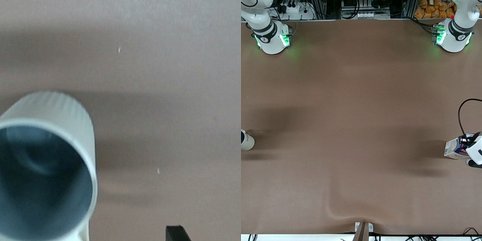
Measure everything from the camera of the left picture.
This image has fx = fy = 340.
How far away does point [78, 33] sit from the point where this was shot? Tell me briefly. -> Estimated at 0.265 m.
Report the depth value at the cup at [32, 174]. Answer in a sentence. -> Its depth is about 0.286 m.
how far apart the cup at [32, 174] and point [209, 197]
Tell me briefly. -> About 0.160 m.
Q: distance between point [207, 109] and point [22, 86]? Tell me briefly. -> approx 0.157 m
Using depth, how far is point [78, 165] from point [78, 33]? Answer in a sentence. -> I get 0.111 m.
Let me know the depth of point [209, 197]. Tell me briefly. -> About 0.316 m from the camera.
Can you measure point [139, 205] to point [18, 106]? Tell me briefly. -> Approximately 0.147 m.
